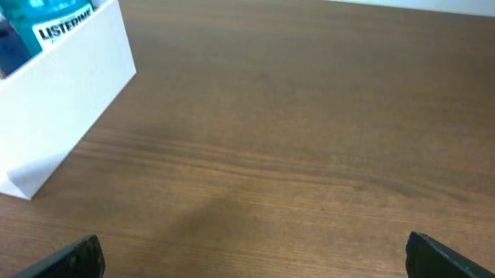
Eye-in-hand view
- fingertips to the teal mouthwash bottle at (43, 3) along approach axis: 19.5 cm
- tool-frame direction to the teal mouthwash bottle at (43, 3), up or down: Up
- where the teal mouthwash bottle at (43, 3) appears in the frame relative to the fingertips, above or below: Above
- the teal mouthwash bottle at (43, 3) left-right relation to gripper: Left
